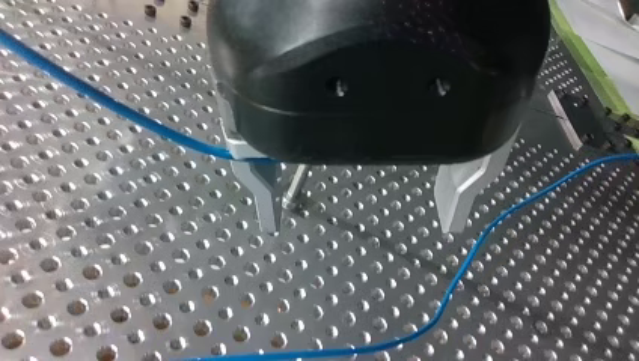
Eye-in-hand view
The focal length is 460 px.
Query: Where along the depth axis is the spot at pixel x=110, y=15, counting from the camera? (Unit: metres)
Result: 0.38 m, roughly.
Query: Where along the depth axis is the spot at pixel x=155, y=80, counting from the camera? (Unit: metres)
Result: 0.34 m, roughly.
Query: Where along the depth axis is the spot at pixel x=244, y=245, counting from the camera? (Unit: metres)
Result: 0.27 m, roughly.
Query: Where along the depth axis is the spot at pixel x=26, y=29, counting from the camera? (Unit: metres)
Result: 0.34 m, roughly.
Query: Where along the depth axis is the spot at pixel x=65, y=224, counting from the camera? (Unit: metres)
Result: 0.25 m, roughly.
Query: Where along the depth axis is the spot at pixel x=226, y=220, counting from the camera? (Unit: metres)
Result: 0.28 m, roughly.
